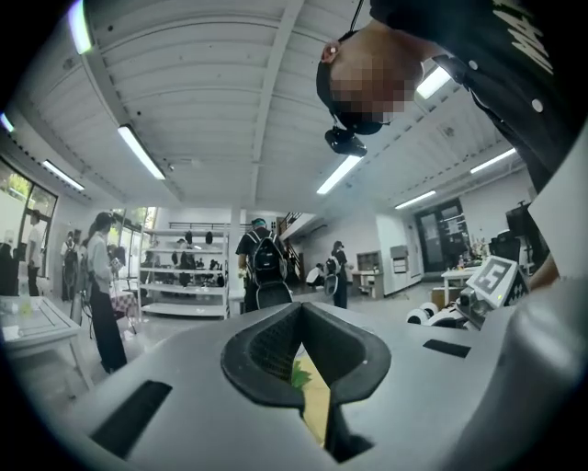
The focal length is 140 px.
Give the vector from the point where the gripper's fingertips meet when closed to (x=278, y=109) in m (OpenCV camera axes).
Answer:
(-0.237, -1.545, 1.197)

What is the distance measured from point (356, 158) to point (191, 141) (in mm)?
2381

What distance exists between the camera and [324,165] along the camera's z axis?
94.04 inches

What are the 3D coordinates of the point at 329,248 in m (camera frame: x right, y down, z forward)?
(1.181, 0.536, 5.155)

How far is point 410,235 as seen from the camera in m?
4.035

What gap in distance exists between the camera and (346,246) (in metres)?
4.442

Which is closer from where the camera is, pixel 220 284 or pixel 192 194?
pixel 220 284

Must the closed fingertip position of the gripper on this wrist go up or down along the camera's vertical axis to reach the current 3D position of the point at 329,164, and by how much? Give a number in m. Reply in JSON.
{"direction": "up", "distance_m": 1.354}

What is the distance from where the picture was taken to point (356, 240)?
4.148 metres

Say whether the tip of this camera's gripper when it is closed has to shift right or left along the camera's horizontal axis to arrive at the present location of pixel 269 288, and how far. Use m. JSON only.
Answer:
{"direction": "left", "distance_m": 0.263}

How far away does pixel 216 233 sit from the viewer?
8.575ft

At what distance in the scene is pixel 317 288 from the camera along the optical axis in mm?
4077

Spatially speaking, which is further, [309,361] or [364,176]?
[364,176]

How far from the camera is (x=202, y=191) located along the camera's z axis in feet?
9.250

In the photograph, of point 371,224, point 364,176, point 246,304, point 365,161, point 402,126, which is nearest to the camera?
point 246,304

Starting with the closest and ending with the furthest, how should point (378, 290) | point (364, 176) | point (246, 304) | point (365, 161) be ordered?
point (246, 304)
point (365, 161)
point (364, 176)
point (378, 290)

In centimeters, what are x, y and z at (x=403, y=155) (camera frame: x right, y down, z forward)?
(195.2, -147.4, 199.0)

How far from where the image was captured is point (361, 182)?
296.4 cm

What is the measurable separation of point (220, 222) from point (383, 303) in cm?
705.4

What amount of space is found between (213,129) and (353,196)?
3.471m

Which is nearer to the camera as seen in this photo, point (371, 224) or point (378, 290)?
point (378, 290)

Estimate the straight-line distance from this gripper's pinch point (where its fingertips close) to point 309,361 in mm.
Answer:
552

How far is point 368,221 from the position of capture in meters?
3.803

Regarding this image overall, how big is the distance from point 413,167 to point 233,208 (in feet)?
13.991

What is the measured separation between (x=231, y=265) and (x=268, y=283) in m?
2.102

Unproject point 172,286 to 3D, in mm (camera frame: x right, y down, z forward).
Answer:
(-2627, 1085, 2211)

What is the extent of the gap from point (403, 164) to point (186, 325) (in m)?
5.141
